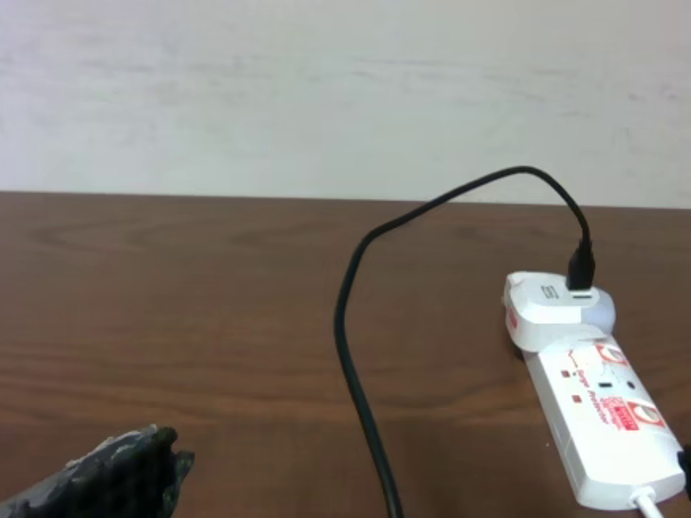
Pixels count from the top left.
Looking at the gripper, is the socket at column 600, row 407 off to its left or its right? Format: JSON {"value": "right"}
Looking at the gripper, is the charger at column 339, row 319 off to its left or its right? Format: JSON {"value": "left"}
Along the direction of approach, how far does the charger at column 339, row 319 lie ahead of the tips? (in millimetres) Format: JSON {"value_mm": 285}
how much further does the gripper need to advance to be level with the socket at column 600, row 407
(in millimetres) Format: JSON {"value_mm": 172}
